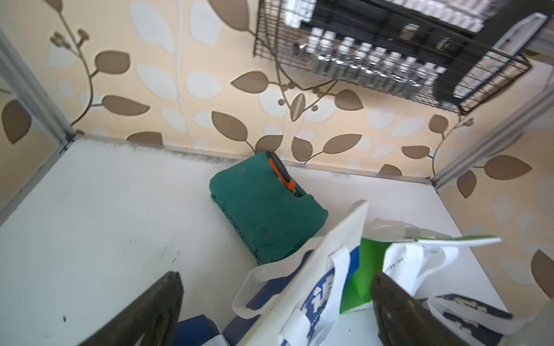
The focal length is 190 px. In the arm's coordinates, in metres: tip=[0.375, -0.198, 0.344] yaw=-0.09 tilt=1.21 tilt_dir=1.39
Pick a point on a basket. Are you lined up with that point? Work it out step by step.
Basket: at (389, 59)
Going straight down, the gripper lands at: (229, 335)
Error right in the picture ≈ 0.147 m
Error up in the picture ≈ 0.253 m
Picture right, in the arm's axes = (cos(yaw), sin(yaw)) = (cos(-0.09), sin(-0.09)) = (0.996, -0.090)
Picture up, in the arm's axes = (-sin(yaw), cos(yaw)) = (0.090, 0.996)
Move = error right * picture right + error up * picture up = 0.147 * (0.996, -0.090) + 0.253 * (0.090, 0.996) = (0.169, 0.239) m
New position = tip + move = (0.375, -0.198) + (0.169, 0.239) = (0.544, 0.041) m
Length of the move = sqrt(0.169^2 + 0.239^2) = 0.293 m
Lined up (within 0.02 m)? 0.293 >= 0.02, so no
